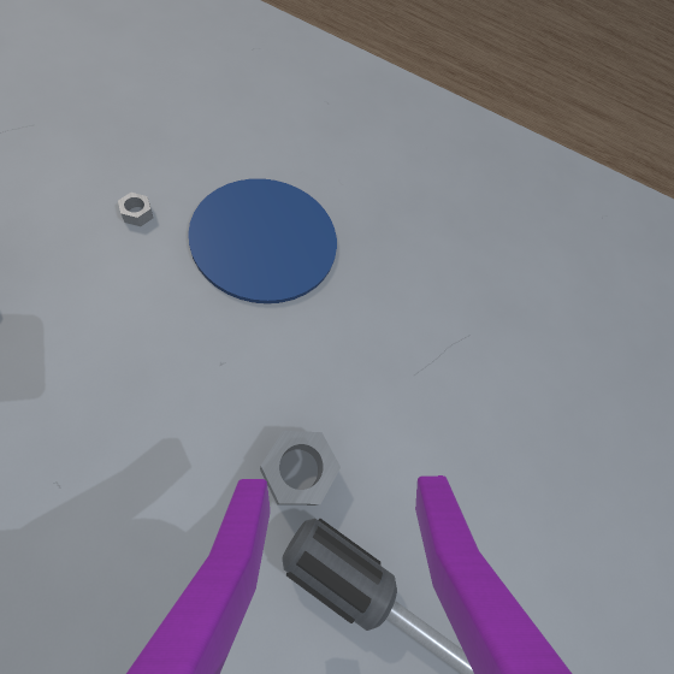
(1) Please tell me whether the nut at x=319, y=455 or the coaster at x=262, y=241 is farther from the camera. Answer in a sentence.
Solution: Seen from the camera, of the nut at x=319, y=455 and the coaster at x=262, y=241 the further one is the coaster.
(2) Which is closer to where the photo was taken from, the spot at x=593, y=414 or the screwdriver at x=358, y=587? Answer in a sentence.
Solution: Of the spot at x=593, y=414 and the screwdriver at x=358, y=587, the one in front from the camera's view is the screwdriver at x=358, y=587.
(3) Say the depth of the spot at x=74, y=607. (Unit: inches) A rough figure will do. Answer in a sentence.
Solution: From the viewpoint of this photo, the spot at x=74, y=607 is 7 inches away.
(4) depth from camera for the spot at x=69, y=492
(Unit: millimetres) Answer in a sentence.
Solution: The spot at x=69, y=492 is at a depth of 188 millimetres.
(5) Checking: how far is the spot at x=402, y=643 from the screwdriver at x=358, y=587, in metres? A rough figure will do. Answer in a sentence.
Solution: The actual distance between the spot at x=402, y=643 and the screwdriver at x=358, y=587 is close to 0.04 metres.
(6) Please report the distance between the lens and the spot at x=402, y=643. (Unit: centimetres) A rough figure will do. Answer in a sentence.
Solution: The distance between the lens and the spot at x=402, y=643 is 19 centimetres.
